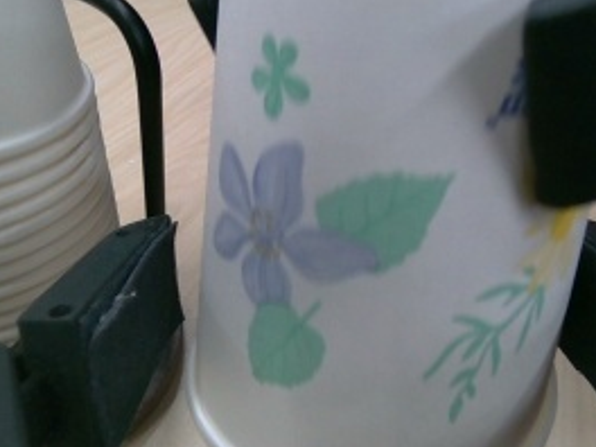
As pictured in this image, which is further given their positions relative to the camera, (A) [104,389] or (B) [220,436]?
(B) [220,436]

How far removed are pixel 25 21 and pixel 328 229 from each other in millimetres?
82

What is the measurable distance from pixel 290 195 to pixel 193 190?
0.225 m

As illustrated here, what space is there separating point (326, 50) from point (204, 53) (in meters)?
0.403

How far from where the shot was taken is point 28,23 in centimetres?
10.1

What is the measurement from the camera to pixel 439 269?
0.202ft

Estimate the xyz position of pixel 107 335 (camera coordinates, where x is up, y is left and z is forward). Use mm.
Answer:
(-15, 26, 69)

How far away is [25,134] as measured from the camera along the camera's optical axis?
0.107 metres

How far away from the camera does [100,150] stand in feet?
0.451

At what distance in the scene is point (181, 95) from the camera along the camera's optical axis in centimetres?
36.2

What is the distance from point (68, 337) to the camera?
0.063 m

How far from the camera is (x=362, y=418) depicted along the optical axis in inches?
2.88

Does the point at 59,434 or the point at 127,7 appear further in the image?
the point at 127,7

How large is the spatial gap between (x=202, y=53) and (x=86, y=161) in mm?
326

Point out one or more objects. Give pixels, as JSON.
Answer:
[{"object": "black wire holder", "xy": [150, 107]}]

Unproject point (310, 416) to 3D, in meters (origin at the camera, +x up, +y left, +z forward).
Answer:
(-0.030, -0.002, 0.076)

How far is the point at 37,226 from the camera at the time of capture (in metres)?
0.120

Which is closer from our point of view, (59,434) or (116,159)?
(59,434)
